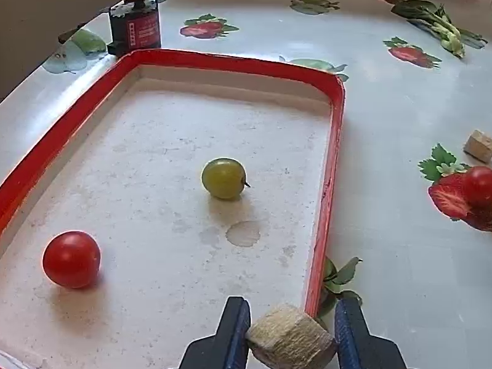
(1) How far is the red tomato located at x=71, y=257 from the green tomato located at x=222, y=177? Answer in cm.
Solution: 10.3 centimeters
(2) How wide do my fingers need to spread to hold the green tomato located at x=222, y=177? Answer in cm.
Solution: 2.7 centimeters
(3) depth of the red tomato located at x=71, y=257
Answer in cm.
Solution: 17.4 centimeters
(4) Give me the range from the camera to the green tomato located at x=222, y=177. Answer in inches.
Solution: 9.1 inches
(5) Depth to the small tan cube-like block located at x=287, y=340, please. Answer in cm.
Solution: 10.6 centimeters
